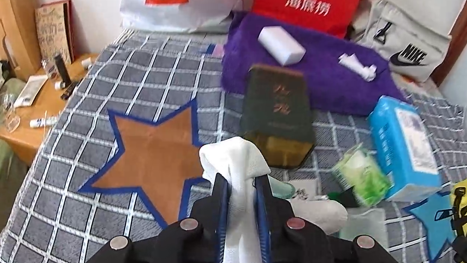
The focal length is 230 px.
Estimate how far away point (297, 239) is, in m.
0.068
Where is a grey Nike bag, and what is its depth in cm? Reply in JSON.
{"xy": [414, 50], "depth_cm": 44.2}
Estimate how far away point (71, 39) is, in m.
0.558
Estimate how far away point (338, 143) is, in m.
0.315
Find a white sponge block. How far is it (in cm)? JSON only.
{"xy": [284, 48], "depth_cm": 38.6}
